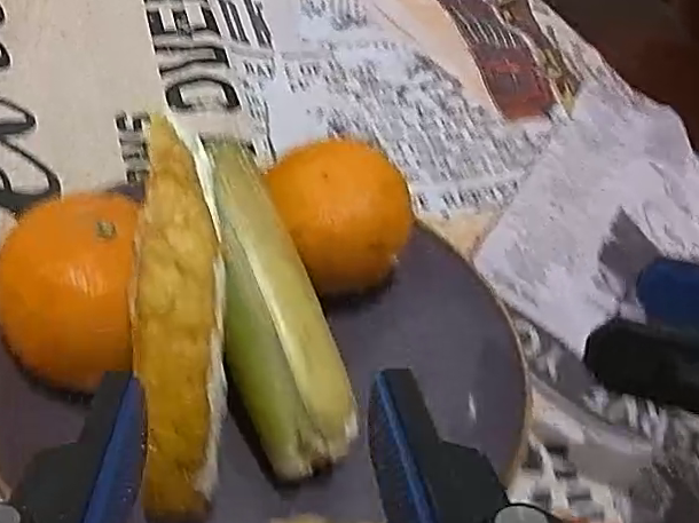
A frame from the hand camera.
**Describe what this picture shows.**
A gripper's blue and black fingers reach over a dark plate holding two orange fruits, a bumpy yellow piece and a pale green husk-like item, on a surface printed with text.

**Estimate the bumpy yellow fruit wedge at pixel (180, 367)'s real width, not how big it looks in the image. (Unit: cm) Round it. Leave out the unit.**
2

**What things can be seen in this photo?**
Two orange fruits, a bumpy yellow piece, a green husk-like item, a dark plate, gripper fingers and a printed cloth or paper

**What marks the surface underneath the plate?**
It is covered with printed dark lettering on a pale background.

